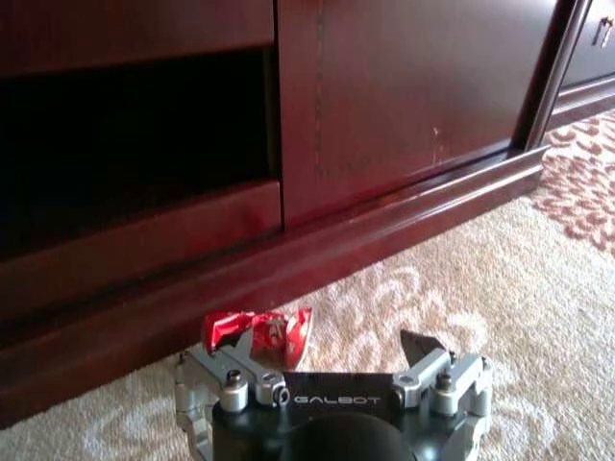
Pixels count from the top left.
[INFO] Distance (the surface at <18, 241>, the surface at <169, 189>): 13 cm
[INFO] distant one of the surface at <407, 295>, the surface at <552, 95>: the surface at <552, 95>
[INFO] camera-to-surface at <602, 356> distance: 36 cm
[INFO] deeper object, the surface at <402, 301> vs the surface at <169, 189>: the surface at <402, 301>
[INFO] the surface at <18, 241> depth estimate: 28 cm
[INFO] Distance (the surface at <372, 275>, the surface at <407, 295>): 5 cm
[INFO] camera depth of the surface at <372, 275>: 45 cm
